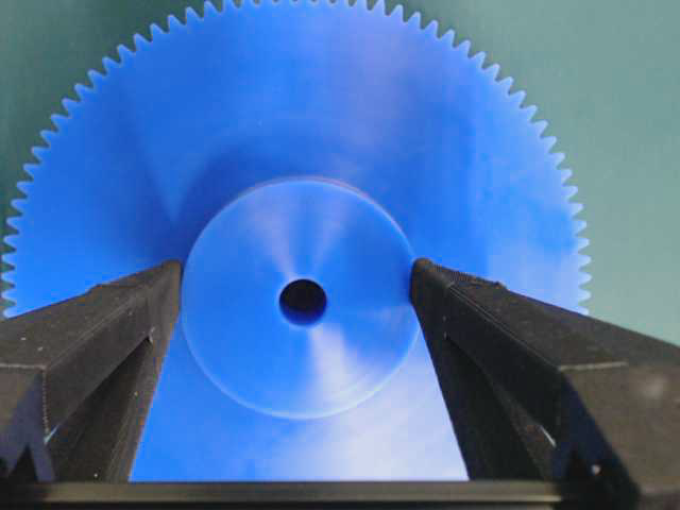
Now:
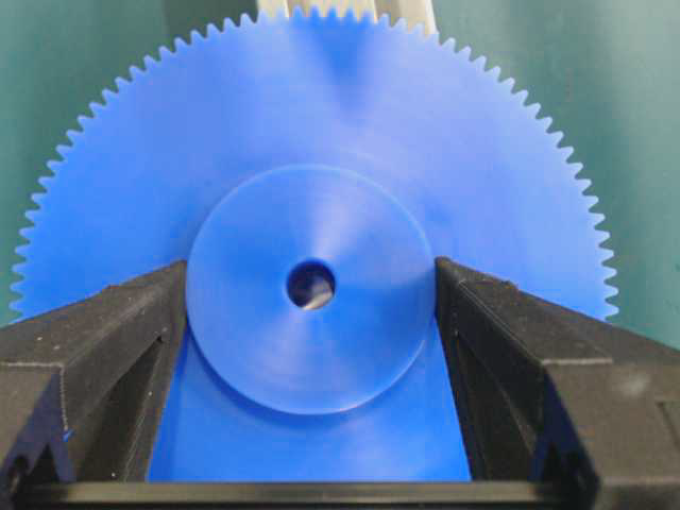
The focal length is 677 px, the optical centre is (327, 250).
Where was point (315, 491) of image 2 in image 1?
on the gripper
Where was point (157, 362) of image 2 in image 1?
on the gripper
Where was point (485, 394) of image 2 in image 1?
on the gripper
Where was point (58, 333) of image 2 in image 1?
on the gripper
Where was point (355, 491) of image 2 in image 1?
on the gripper
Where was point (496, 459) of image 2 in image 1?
on the gripper
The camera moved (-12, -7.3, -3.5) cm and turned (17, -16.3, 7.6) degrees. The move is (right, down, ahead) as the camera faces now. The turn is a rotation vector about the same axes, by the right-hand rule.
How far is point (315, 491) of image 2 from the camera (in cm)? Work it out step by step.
Same point in image 1: it moves with the camera, so can't triangulate
Estimated depth ~ 7.2 cm
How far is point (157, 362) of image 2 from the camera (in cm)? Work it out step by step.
Same point in image 1: it moves with the camera, so can't triangulate
Estimated depth ~ 13.5 cm
